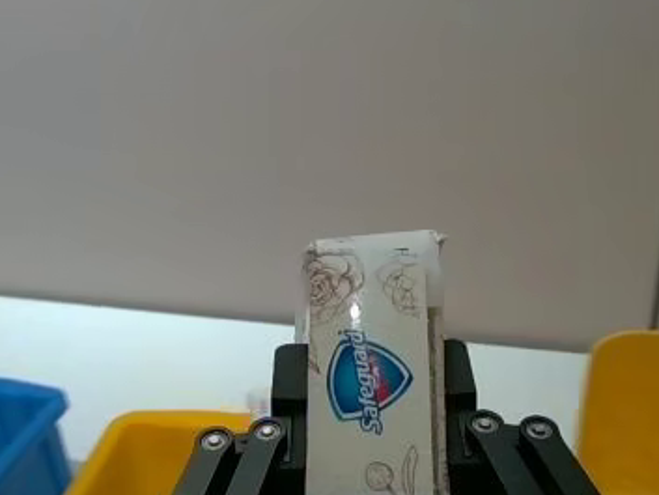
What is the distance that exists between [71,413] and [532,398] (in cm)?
33.8

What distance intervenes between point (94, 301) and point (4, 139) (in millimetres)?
164

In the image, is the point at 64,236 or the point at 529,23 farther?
the point at 64,236

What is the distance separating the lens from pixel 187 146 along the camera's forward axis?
566 millimetres

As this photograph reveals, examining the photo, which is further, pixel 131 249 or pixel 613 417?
pixel 131 249

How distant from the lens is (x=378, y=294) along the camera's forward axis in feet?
0.528

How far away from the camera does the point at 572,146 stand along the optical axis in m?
0.487

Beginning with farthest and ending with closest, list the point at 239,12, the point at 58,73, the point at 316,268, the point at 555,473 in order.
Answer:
the point at 58,73 → the point at 239,12 → the point at 316,268 → the point at 555,473

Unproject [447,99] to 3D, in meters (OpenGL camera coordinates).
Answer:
(0.079, 0.099, -0.493)

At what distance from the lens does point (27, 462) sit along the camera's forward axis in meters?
0.423

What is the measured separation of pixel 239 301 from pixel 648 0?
387mm

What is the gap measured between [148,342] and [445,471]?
501 millimetres

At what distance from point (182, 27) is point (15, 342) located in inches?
12.13

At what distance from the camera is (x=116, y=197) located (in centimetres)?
61.0

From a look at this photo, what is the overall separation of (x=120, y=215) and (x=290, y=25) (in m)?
0.229

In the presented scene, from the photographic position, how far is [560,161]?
495 millimetres

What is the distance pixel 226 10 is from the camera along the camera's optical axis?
502mm

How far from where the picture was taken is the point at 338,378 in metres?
0.155

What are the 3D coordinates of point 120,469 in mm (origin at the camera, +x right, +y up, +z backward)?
(-119, -126, -416)

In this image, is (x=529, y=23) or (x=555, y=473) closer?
(x=555, y=473)

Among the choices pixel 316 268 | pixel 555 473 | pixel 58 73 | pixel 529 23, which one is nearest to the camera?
pixel 555 473

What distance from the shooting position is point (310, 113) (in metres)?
0.524

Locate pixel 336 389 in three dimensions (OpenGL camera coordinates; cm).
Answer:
(0.2, -3.0, -15.4)
